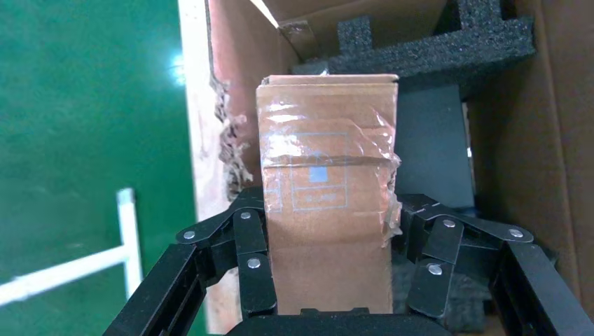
how far is it the surface at (143, 63) to the surface at (81, 72)
A: 12.4 cm
B: 6.3 cm

A

distance from camera to the surface at (111, 62)?
A: 153.7 cm
B: 27.3 cm
C: 86.3 cm
D: 48.5 cm

D

Camera-to-surface at (143, 63) range?
A: 22.0 cm
B: 100.4 cm
C: 47.0 cm

C

Distance of the surface at (81, 72) from the lens?
A: 50.1 cm
B: 23.9 cm
C: 5.4 cm
D: 11.4 cm

A

